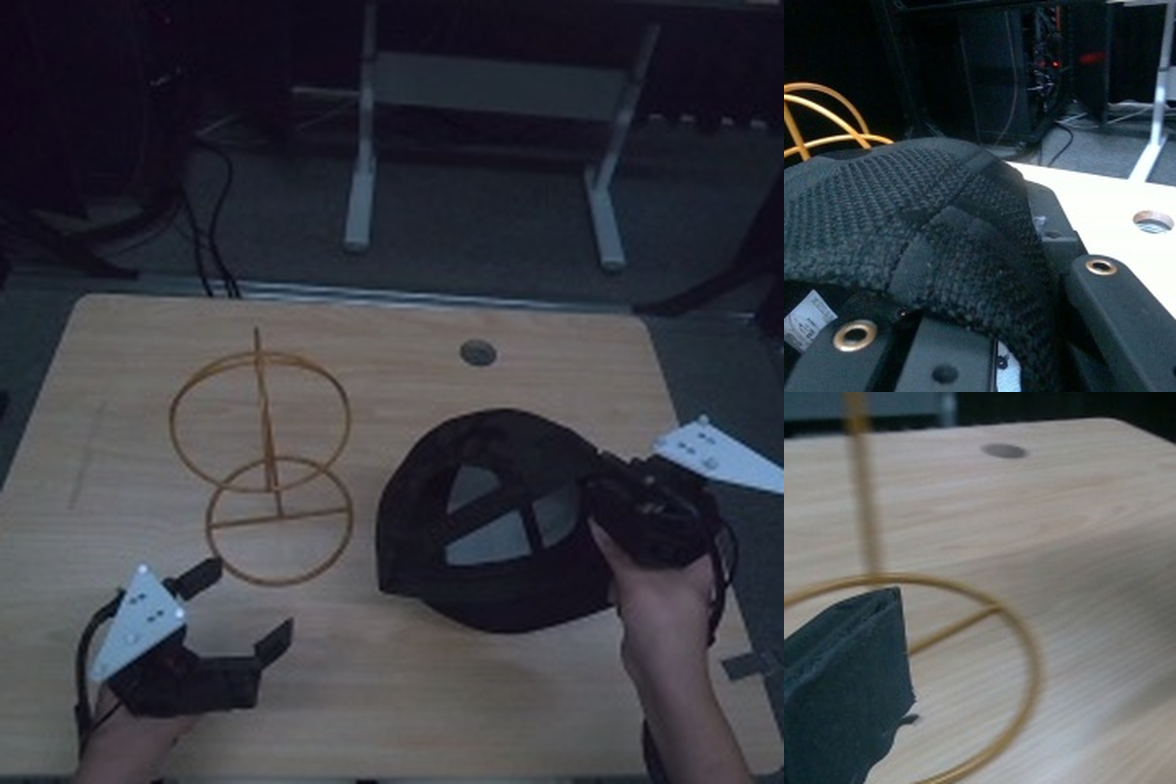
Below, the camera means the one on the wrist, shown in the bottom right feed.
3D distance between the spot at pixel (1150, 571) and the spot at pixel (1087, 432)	14.0 inches
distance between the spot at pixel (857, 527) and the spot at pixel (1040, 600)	6.1 inches
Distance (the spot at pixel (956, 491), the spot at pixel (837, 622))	14.9 inches
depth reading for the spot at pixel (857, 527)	15.1 inches
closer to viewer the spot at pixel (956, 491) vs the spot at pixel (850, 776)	The spot at pixel (850, 776)
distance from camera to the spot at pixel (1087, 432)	25.4 inches
